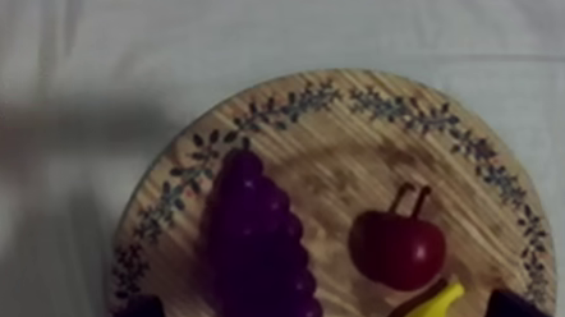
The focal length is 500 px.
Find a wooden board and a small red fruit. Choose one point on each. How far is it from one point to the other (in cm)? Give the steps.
Wooden board: pixel (352, 131), depth ~ 32.4 cm
Small red fruit: pixel (396, 242), depth ~ 29.5 cm
Offset across the image ~ 7.6 cm
Depth offset = 32.4 - 29.5 = 2.9 cm
Distance = sqrt(offset across the image**2 + depth offset**2) = sqrt(7.6**2 + 2.9**2) = 8.1 cm
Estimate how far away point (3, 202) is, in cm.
27.6
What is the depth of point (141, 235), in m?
0.290
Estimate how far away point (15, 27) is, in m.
0.278
